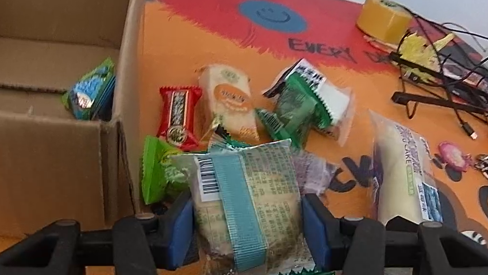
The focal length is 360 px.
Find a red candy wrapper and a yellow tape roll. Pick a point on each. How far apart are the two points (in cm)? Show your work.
Red candy wrapper: pixel (179, 100), depth ≈ 26.1 cm
Yellow tape roll: pixel (384, 18), depth ≈ 49.2 cm
Difference in the image plane ≈ 28.2 cm
Depth difference = 49.2 - 26.1 = 23.1 cm
Total distance = √(difference in the image plane² + depth difference²) = √(28.2² + 23.1²) = 36.5 cm
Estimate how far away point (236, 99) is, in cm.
26.6
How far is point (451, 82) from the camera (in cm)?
47.0
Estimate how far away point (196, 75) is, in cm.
32.1
